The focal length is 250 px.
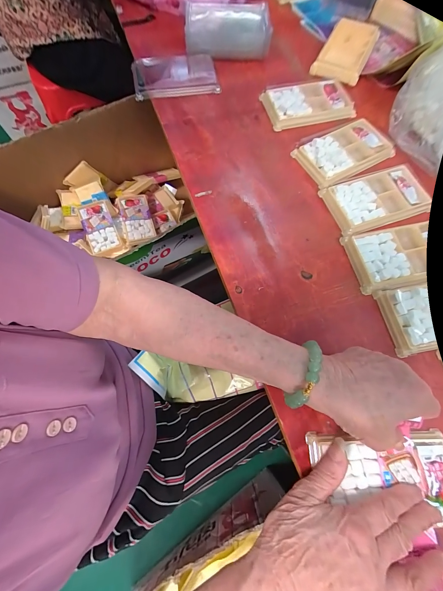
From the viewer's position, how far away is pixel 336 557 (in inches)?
7.05

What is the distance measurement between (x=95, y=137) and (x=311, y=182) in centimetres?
67.6

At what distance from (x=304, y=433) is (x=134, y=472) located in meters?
0.222

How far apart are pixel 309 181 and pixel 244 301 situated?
21.1 centimetres

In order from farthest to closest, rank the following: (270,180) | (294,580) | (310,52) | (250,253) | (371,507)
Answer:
(310,52) → (270,180) → (250,253) → (371,507) → (294,580)

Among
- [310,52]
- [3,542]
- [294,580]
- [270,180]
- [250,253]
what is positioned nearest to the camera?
[3,542]

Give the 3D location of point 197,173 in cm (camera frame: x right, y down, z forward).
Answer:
(-3.5, -17.0, 34.7)

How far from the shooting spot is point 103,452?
0.229m

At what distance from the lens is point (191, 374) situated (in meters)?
0.423

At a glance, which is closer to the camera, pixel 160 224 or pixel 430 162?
pixel 430 162

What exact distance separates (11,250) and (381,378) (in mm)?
290

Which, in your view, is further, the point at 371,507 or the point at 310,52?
the point at 310,52

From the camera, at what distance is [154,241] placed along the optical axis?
46.7 cm

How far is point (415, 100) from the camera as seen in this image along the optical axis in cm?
38.0

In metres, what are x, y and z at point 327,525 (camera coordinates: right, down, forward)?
(0.082, 0.179, 0.189)

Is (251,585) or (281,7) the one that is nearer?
(251,585)

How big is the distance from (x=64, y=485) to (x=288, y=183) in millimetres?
418

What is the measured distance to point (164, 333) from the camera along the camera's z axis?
0.700 feet

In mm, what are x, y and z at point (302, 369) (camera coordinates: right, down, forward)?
(65, 60, 197)

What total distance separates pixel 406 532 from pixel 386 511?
19mm

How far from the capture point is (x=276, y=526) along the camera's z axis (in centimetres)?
19.7

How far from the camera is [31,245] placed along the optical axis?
17.3 cm

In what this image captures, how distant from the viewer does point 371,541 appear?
18.5cm
